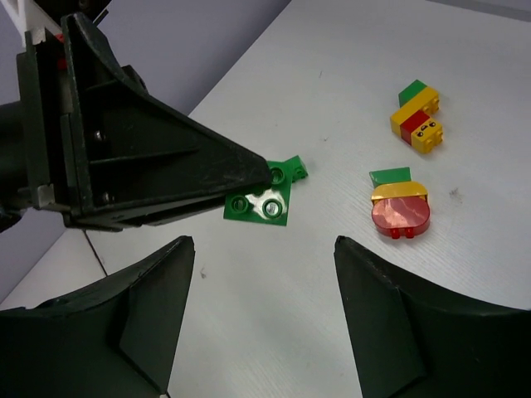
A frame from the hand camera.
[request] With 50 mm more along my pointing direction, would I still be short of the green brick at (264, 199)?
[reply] No
